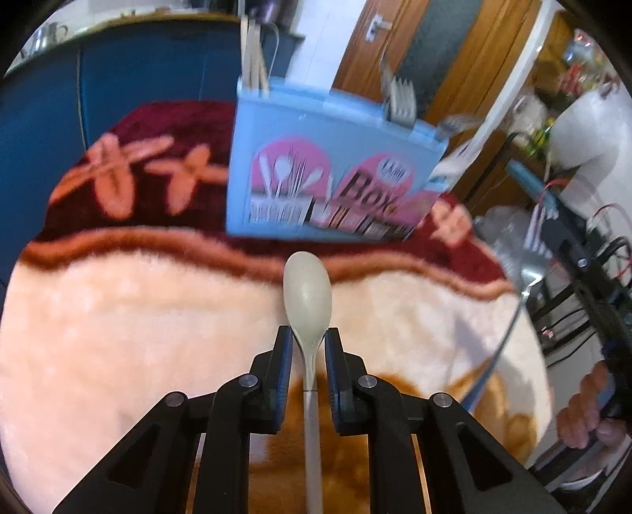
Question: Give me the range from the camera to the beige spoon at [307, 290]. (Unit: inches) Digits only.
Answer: 5.5

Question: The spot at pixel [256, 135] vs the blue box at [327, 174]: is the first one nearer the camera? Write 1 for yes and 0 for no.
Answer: 1

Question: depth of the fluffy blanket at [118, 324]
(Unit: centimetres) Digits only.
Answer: 10.9

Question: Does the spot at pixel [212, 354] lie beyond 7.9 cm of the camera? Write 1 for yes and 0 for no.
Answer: 1

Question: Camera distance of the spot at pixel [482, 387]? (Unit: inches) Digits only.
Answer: 6.2

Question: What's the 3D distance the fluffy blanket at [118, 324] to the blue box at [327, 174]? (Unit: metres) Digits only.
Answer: 0.161

